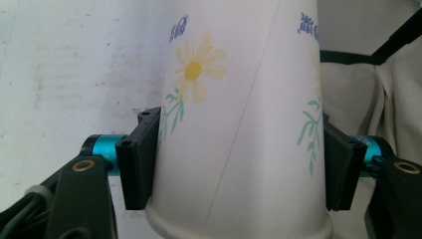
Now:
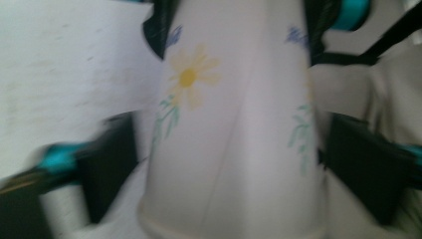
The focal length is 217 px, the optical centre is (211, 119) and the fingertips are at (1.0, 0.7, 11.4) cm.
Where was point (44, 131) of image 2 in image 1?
[66, 107]
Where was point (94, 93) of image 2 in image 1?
[111, 74]
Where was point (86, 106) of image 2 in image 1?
[103, 85]
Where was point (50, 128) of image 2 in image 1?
[71, 105]
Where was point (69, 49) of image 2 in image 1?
[90, 36]
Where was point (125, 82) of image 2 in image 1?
[139, 66]
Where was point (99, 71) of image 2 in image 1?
[116, 56]
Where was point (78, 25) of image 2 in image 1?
[98, 15]
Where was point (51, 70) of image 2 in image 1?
[74, 53]
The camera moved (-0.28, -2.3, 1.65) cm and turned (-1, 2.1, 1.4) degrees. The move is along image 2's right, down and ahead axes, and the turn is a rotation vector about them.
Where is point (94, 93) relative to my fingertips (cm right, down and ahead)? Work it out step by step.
Same point in image 1: (111, 74)
Lens distortion: small
Without the rotation = (111, 74) rotated by (1, -2.1, -1.4) degrees = (100, 72)
Shift in y = 72 - 93 = -21 px
Pixels from centre = 72 - 119 = -47 px
Depth = (focal length * move down - pixels from centre * move ahead) / shift = (217 * (-2.3) - (-47) * 1.65) / (-21) = (-499.1 - (-77.55)) / (-21) = -421.55 / (-21) = 20.1 cm
Right of the camera = (x - centre x) * depth / focal length = (94 - 211) * 20.1 / 217 = -10.8 cm
Down from the camera = (y - centre y) * depth / focal length = (93 - 119) * 20.1 / 217 = -2.4 cm
Offset = (right, down, depth) - fingertips = (-10.8, -2.4, 20.1) - (1.0, 0.7, 11.4) = (-11.8, -3.1, 8.7) cm
Is that point where the fingertips would close? no
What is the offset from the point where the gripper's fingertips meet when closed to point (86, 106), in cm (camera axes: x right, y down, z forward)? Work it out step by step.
Same point in image 1: (103, 85)
Lens distortion: small
Without the rotation = (103, 85) rotated by (1, -2.1, -1.4) degrees = (92, 83)
Shift in y = 83 - 106 = -23 px
Pixels from centre = 83 - 119 = -36 px
Depth = (focal length * move down - pixels from centre * move ahead) / shift = (217 * (-2.3) - (-36) * 1.65) / (-23) = (-499.1 - (-59.4)) / (-23) = -439.7 / (-23) = 19.1 cm
Right of the camera = (x - centre x) * depth / focal length = (86 - 211) * 19.1 / 217 = -11.0 cm
Down from the camera = (y - centre y) * depth / focal length = (106 - 119) * 19.1 / 217 = -1.1 cm
Offset = (right, down, depth) - fingertips = (-11.0, -1.1, 19.1) - (1.0, 0.7, 11.4) = (-12.0, -1.8, 7.7) cm
Is that point where the fingertips would close? no
